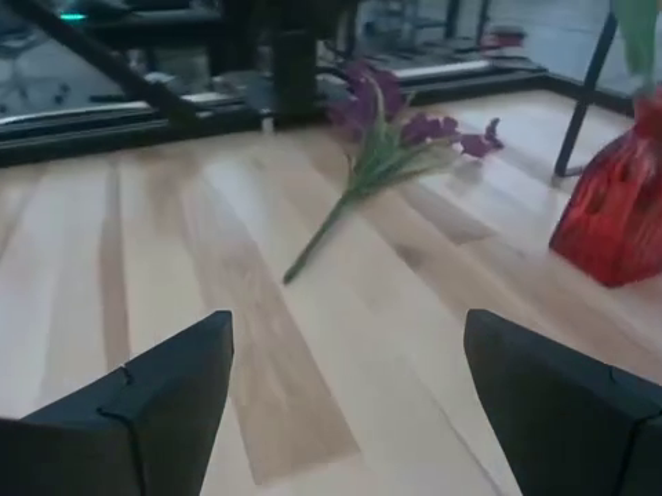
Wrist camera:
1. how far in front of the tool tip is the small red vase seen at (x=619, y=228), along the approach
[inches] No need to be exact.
Approximately 6 inches.
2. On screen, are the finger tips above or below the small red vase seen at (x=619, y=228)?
Below.
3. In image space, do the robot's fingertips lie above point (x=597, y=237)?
No.
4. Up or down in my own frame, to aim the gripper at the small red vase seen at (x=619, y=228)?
Down.
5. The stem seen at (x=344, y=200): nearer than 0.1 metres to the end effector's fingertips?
No.
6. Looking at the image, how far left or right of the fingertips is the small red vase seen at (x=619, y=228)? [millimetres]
174 millimetres right.
